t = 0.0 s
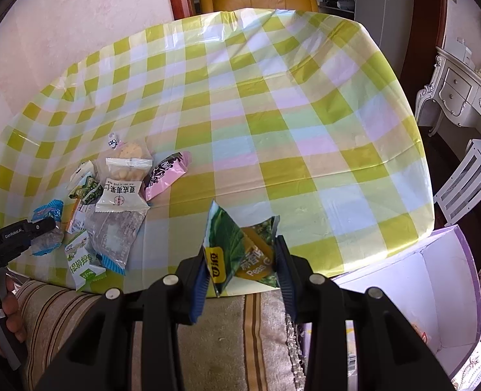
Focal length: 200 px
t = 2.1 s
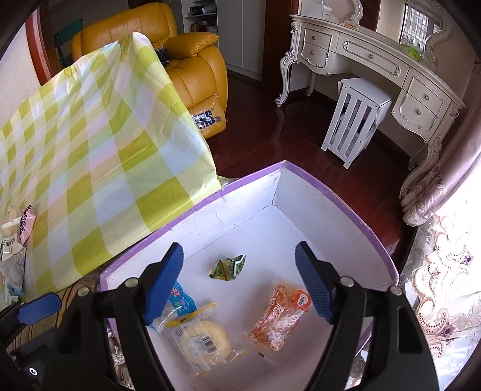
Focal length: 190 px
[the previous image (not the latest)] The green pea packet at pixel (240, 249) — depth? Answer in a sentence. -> Relative to the camera, the green pea packet at pixel (240, 249) sits at a depth of 10 cm.
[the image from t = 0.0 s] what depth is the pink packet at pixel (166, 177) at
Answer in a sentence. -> In camera coordinates, the pink packet at pixel (166, 177) has a depth of 23 cm.
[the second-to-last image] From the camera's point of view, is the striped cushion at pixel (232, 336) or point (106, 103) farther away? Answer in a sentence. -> Measured from the camera, the farther of point (106, 103) and the striped cushion at pixel (232, 336) is point (106, 103).
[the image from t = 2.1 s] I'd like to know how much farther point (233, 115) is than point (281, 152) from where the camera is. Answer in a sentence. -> From the camera, point (233, 115) is more distant than point (281, 152) by 21 cm.
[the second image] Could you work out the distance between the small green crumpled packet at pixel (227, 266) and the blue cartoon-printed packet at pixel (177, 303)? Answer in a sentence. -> The distance separating the small green crumpled packet at pixel (227, 266) and the blue cartoon-printed packet at pixel (177, 303) is roughly 9 cm.
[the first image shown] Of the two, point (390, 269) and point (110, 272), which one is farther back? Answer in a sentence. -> Of point (390, 269) and point (110, 272), the more remote from the camera is point (390, 269).
